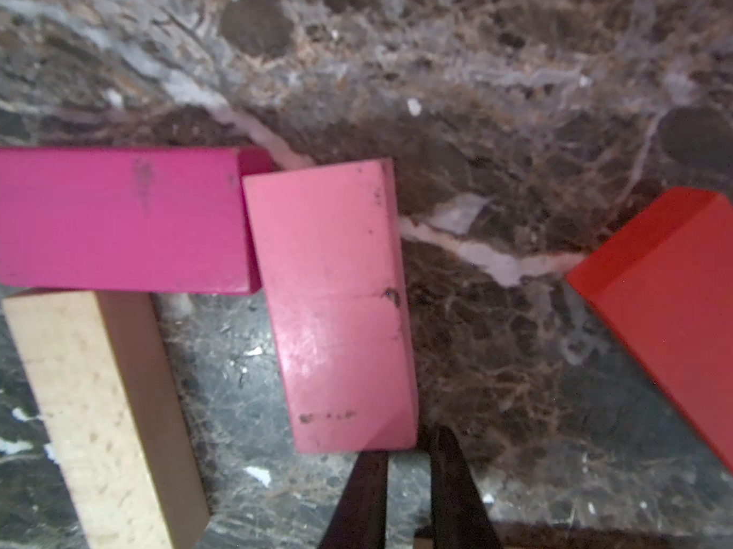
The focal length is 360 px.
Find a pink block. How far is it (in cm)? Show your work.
Location: (323, 212)
Edge pixels: (271, 319), (406, 302)
Size in the image = √((406 − 271)² + (319 − 302)²) = 136 px
Real size ≈ 2.9 cm
Distance = focal length × real size ÷ size in the image = 360 × 2.9 ÷ 136 = 7.7 cm
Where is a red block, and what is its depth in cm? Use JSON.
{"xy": [682, 283], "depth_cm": 6.9}
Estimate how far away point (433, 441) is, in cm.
8.7
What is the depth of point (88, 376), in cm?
8.5
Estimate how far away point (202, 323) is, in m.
0.095
